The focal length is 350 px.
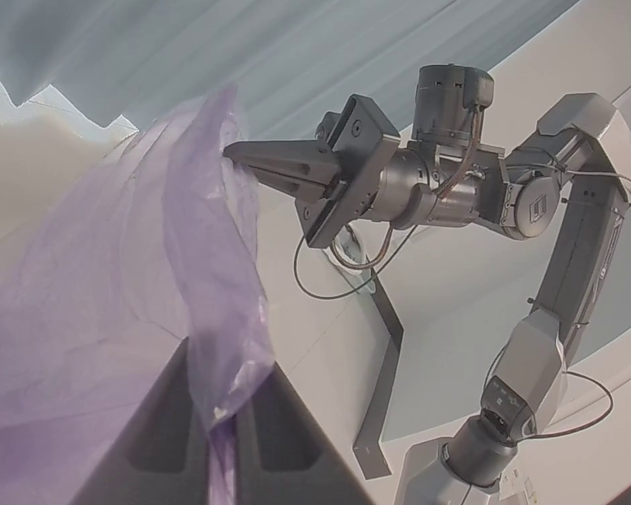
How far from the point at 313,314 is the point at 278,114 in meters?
0.745

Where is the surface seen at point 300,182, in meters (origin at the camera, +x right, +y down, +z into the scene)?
(-0.009, -0.046, 0.230)

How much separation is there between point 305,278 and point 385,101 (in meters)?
0.789

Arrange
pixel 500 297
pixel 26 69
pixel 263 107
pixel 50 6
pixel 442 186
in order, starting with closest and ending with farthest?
1. pixel 442 186
2. pixel 50 6
3. pixel 26 69
4. pixel 263 107
5. pixel 500 297

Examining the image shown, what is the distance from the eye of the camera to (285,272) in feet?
4.367

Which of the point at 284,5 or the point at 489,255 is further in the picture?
the point at 489,255

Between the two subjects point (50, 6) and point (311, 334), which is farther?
point (311, 334)

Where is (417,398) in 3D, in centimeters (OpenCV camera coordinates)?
(39.4, 55.1, 135.3)

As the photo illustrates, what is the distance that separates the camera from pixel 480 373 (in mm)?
1289

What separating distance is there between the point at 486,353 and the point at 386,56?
1.173 metres

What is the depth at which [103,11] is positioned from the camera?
384 millimetres

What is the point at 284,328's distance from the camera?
1.158 metres

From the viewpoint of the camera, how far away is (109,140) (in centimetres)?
72.5

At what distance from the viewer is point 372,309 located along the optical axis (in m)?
2.028

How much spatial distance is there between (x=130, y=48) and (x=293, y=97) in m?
0.585

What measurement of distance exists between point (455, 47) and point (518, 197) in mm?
1240

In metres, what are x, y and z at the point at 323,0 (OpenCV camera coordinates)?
(0.046, -0.548, 0.659)

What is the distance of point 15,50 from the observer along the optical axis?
0.392m

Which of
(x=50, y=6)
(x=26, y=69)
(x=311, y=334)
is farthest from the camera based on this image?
(x=311, y=334)

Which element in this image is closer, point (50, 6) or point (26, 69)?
point (50, 6)

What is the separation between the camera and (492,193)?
302 mm

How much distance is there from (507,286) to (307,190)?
6.629 ft

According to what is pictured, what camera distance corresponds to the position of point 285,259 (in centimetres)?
138.5
